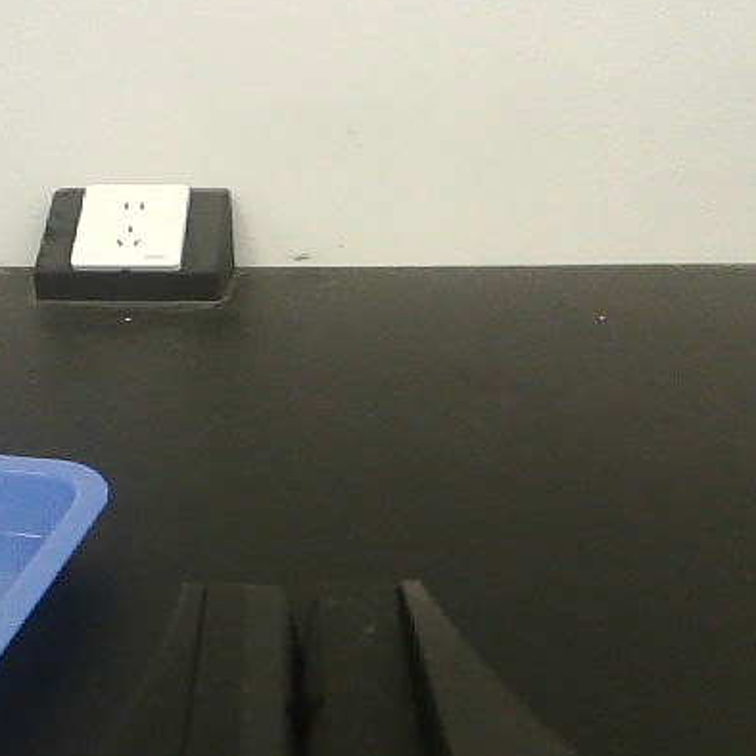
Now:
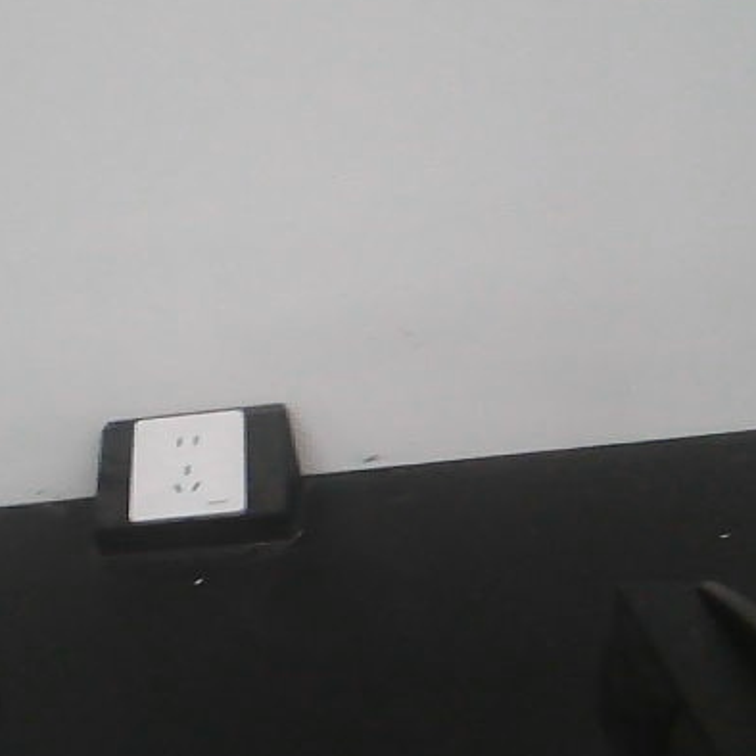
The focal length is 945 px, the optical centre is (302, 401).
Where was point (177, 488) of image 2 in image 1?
[119, 242]
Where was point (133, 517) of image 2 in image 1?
[74, 262]
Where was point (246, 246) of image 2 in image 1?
[211, 25]
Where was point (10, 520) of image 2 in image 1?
out of view
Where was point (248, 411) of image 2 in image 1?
[194, 189]
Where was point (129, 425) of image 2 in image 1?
[81, 190]
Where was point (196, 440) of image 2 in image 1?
[142, 205]
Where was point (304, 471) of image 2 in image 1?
[238, 260]
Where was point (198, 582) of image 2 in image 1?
[123, 320]
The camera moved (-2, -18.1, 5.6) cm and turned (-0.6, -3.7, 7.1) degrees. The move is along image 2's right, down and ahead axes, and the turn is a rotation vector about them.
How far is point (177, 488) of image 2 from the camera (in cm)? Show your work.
Match in image 1: (119, 242)
Lens distortion: small
With the camera's turn undone = (119, 242) rotated by (0.6, 3.7, -7.1) degrees = (163, 254)
Parallax in y = 254 - 488 = -234 px
Pixels from centre = 254 - 401 = -147 px
Depth = (focal length × move down - pixels from centre × move ahead) / parallax = (945 × (-18.1) - (-147) × 5.6) / (-234) = (-17104.5 - (-823.2)) / (-234) = -16281.3 / (-234) = 69.6 cm
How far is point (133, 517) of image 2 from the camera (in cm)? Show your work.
Match in image 1: (74, 262)
Lens distortion: small
With the camera's turn undone = (74, 262) rotated by (0.6, 3.7, -7.1) degrees = (121, 279)
Parallax in y = 279 - 517 = -238 px
Pixels from centre = 279 - 401 = -122 px
Depth = (focal length × move down - pixels from centre × move ahead) / parallax = (945 × (-18.1) - (-122) × 5.6) / (-238) = (-17104.5 - (-683.2)) / (-238) = -16421.3 / (-238) = 69.0 cm
